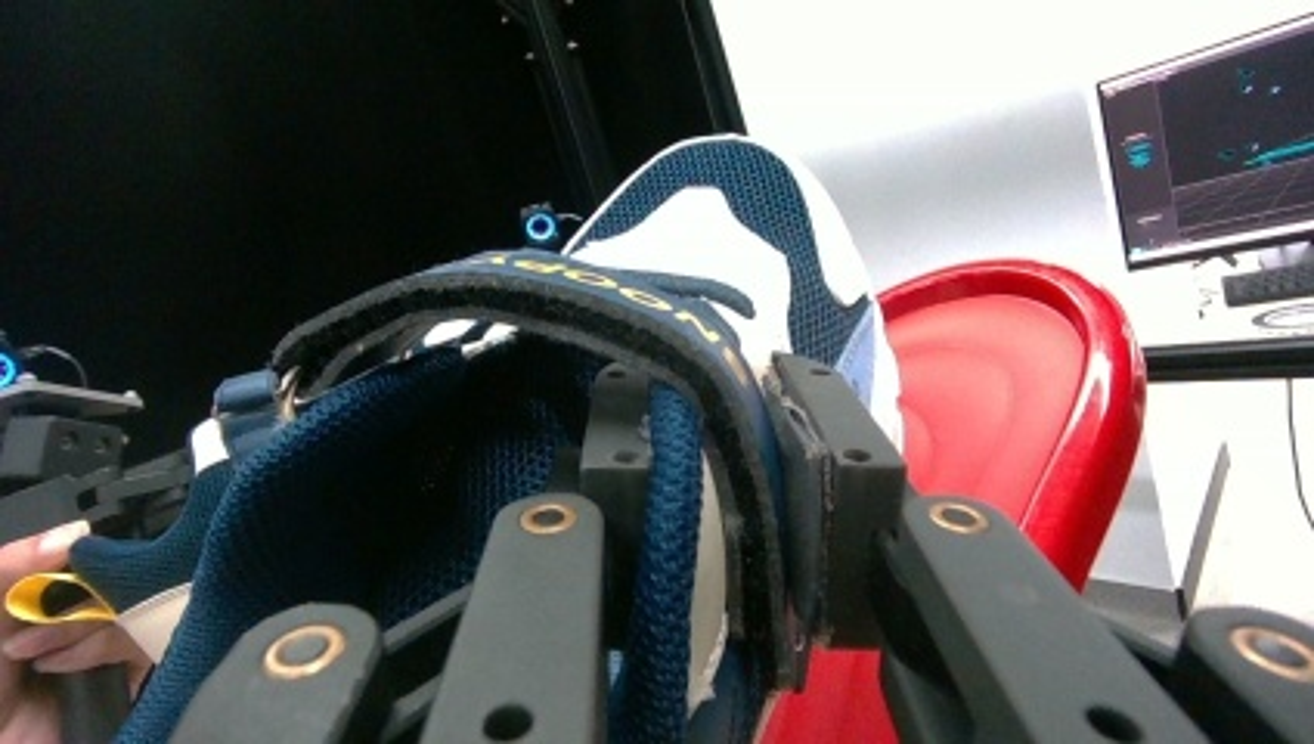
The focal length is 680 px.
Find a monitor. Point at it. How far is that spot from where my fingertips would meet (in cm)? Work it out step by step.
Where the fingertips would meet: at (708, 410), depth ≈ 11.2 cm
Monitor: at (1207, 116), depth ≈ 116.9 cm
Forward = object depth - fingertip depth = 116.9 - 11.2 = 105.7 cm
Right of the fingertips ≈ 95.6 cm
Down from the fingertips ≈ -45.2 cm
Total distance = √(forward² + right² + down²) = √(105.7² + 95.6² + (-45.2)²) = 149.5 cm
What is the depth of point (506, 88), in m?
1.424
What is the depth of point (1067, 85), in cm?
126.9
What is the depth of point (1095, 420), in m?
0.188
